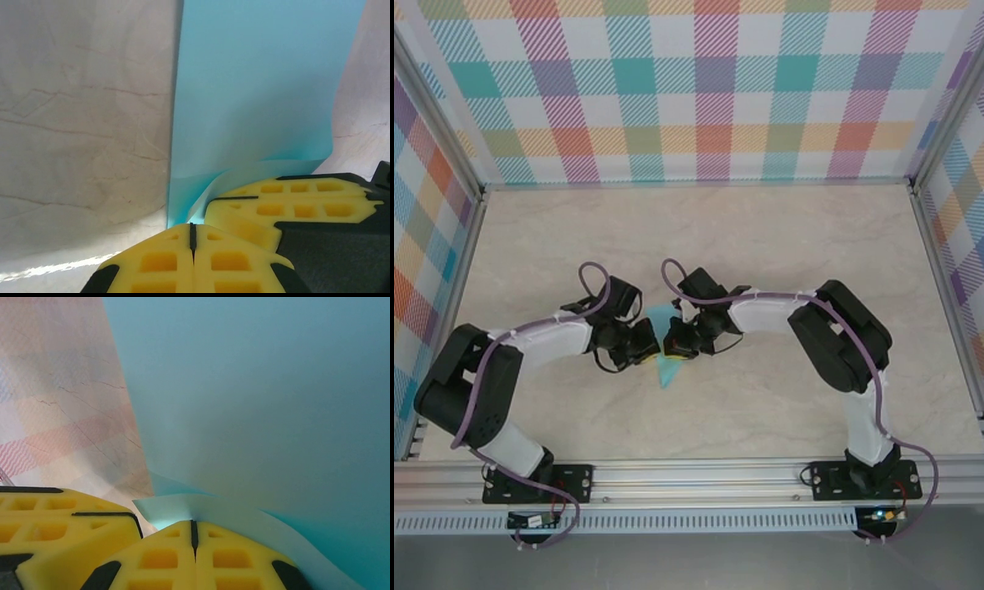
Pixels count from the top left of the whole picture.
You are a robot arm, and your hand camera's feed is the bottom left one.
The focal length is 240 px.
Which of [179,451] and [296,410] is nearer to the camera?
[296,410]

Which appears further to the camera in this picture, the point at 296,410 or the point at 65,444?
the point at 65,444

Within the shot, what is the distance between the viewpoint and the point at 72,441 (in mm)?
148

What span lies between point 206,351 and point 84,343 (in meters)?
0.062

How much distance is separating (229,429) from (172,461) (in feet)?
0.099

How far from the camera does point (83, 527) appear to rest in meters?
0.078

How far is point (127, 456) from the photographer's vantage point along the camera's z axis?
10.9 centimetres

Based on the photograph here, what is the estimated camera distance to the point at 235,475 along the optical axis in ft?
0.230

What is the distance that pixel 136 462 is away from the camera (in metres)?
0.105

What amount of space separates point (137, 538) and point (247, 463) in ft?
0.172

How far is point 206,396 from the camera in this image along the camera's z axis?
6.7 centimetres

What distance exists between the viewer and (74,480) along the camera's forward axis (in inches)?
6.93

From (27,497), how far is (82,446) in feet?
0.170

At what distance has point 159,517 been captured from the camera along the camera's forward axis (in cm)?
10.4

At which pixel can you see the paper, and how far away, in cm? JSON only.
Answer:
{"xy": [255, 394], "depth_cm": 5.6}

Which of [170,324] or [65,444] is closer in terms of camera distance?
[170,324]

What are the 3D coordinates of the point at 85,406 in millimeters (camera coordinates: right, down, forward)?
(-53, -19, 118)

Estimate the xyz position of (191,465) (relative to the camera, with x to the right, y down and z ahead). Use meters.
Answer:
(0.000, 0.007, 0.082)
